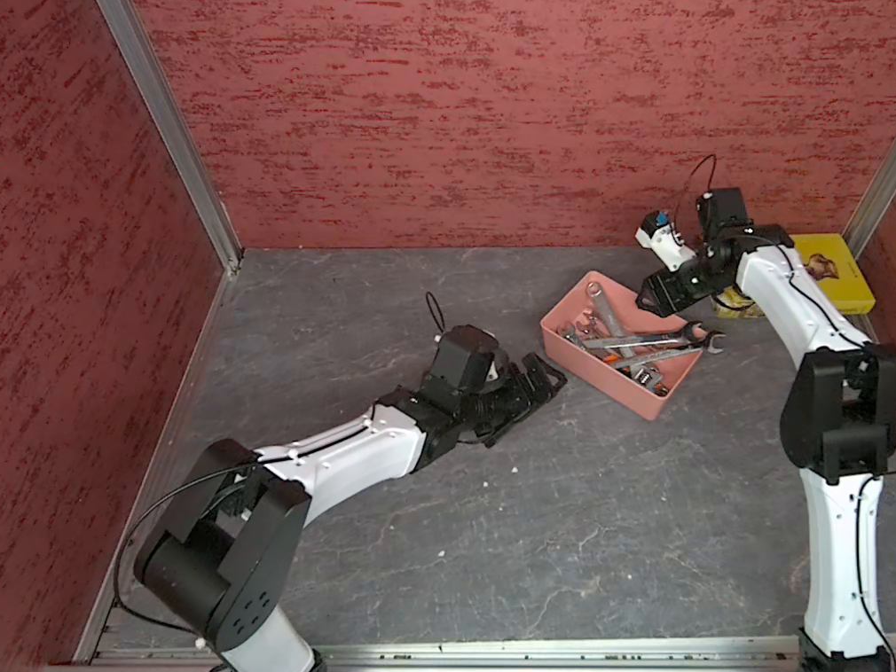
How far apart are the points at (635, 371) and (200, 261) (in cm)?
80.6
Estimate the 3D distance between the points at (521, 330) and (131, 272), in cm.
61.0
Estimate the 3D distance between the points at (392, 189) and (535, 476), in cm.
56.5
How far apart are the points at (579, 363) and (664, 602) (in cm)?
34.7
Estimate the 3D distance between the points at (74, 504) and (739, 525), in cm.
89.0
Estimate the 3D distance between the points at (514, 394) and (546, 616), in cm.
29.4
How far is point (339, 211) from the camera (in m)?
1.201
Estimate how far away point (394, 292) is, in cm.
117.8
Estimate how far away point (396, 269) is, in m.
1.219
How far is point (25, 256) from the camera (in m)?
0.743
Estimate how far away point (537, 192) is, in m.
1.166
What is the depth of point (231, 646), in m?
0.466
